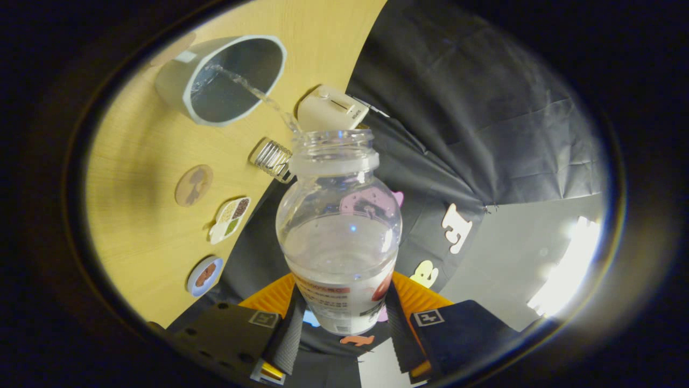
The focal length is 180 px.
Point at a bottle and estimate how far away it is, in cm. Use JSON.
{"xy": [338, 220], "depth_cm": 7.6}
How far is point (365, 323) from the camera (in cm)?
10.6
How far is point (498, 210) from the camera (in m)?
1.095
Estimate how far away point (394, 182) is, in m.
0.907
